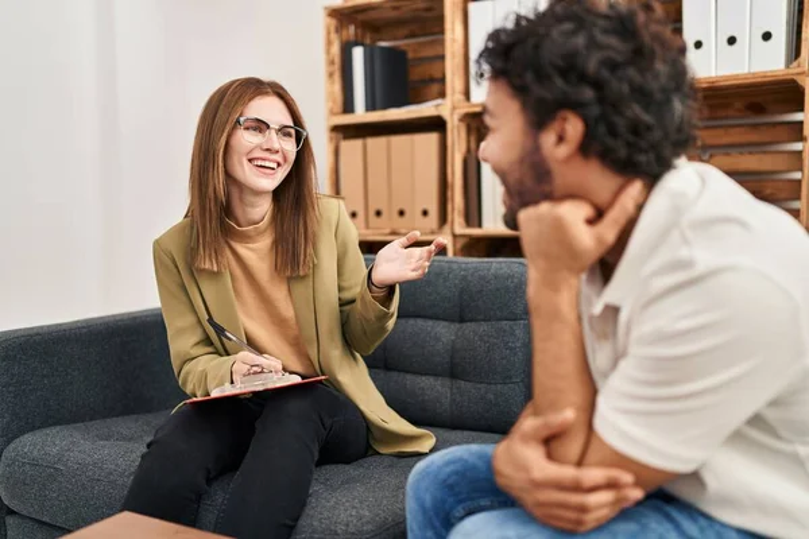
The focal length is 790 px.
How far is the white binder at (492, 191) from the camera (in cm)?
258.4
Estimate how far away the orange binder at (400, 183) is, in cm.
268.8
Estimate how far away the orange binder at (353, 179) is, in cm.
279.7
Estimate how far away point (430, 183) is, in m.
2.641
